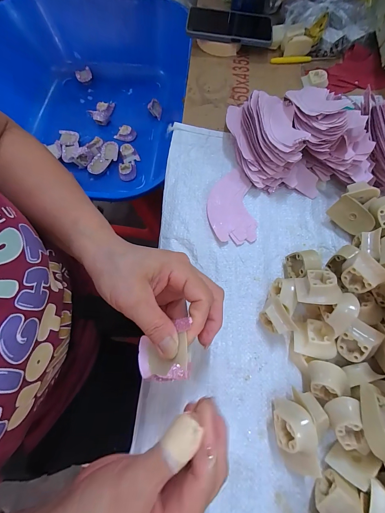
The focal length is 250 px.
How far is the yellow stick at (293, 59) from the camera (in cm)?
49.9
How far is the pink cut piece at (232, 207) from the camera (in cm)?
38.2
